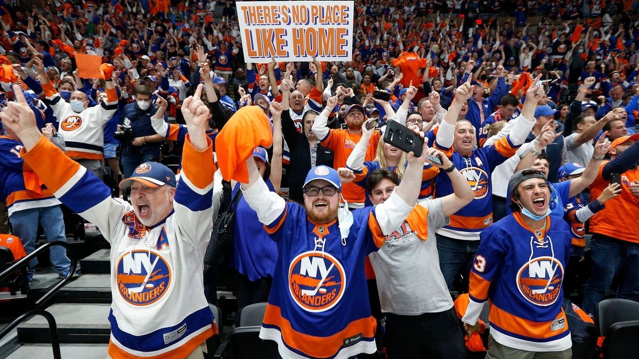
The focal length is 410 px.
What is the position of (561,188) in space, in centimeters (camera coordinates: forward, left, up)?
(367, -221, -8)

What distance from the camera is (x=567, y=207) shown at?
391 centimetres

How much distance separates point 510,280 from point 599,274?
1993 millimetres

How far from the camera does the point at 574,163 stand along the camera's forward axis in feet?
15.4

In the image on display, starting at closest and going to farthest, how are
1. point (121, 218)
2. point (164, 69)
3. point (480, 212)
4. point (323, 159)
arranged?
point (121, 218) < point (480, 212) < point (323, 159) < point (164, 69)

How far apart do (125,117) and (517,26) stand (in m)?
17.6

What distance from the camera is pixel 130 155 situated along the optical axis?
611cm

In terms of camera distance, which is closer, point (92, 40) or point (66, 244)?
point (66, 244)

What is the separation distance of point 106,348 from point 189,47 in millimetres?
10389

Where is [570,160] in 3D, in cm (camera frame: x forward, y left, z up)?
(532, -332, 25)

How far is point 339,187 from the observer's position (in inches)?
92.1

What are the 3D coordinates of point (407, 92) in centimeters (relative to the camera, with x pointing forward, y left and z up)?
(464, -101, 99)

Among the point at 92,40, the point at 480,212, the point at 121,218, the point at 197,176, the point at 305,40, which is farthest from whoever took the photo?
the point at 92,40

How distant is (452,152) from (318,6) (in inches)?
148

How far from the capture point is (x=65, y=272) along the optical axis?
4.71 metres

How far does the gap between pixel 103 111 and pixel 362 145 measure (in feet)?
12.8

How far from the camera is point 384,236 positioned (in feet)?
7.49

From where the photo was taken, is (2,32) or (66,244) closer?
(66,244)

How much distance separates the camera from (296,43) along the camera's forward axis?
636 cm

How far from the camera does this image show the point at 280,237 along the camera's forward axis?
2371mm

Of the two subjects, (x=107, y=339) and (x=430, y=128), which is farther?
(x=430, y=128)

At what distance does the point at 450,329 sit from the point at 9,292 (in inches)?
172

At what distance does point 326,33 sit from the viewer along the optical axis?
6.36 m
